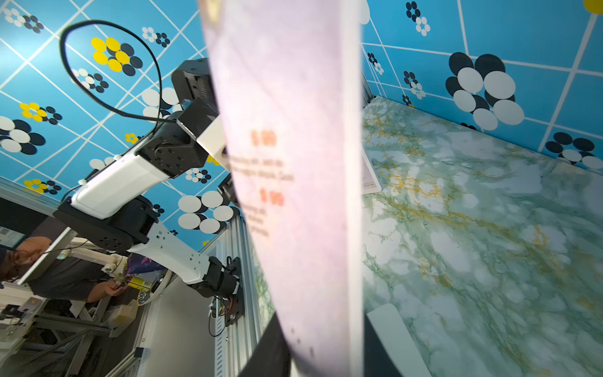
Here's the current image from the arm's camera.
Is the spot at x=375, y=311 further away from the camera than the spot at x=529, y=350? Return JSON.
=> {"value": true}
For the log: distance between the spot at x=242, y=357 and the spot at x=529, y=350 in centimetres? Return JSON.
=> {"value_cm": 56}
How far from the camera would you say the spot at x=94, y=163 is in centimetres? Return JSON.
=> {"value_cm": 67}
